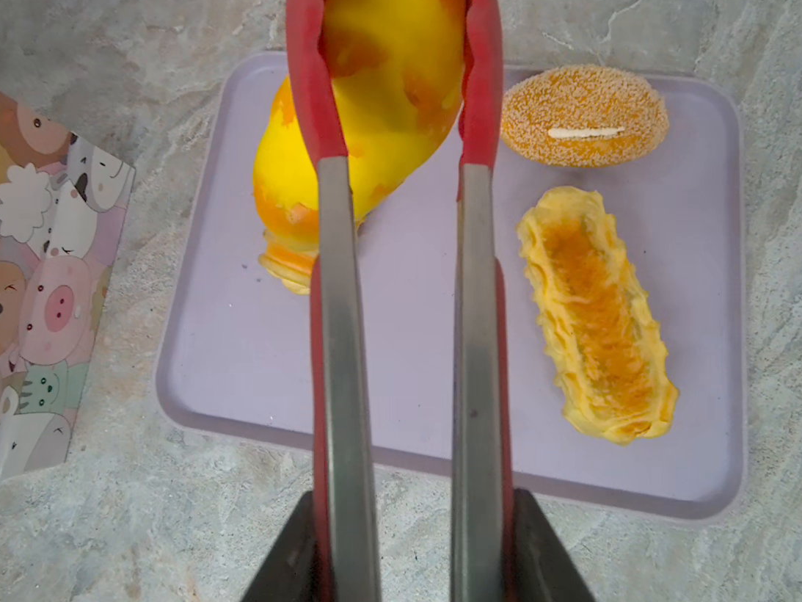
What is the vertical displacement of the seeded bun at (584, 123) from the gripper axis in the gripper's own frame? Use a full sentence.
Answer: In the tool frame, the up-or-down offset from the tool line to the seeded bun at (584, 123) is 0.8 centimetres up.
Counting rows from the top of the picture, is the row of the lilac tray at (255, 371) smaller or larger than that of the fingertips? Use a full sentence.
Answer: The row number is smaller for the lilac tray at (255, 371).
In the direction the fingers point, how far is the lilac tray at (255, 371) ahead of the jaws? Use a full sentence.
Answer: Only counting the approach direction, the lilac tray at (255, 371) is forward of the fingertip plane by 20.7 centimetres.
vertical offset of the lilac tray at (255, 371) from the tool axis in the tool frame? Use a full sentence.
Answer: For the arm to point straight at the lilac tray at (255, 371), its up/down shift in the gripper frame is 14.4 centimetres down.
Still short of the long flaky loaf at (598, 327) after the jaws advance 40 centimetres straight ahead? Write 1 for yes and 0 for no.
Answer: 0
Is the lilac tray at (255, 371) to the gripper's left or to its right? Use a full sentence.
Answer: The lilac tray at (255, 371) is positioned to the gripper's left.
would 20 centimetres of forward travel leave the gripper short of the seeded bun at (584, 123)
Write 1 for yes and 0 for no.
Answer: 1
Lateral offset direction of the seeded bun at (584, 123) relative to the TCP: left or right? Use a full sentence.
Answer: Aligning the TCP with the seeded bun at (584, 123) requires a shift to the right.
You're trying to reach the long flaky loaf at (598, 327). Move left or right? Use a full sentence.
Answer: The side of the gripper that the long flaky loaf at (598, 327) is on is the right.
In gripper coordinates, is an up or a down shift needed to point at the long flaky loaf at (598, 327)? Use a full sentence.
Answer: To aim directly at the long flaky loaf at (598, 327), the end effector must shift, in its own frame, down.
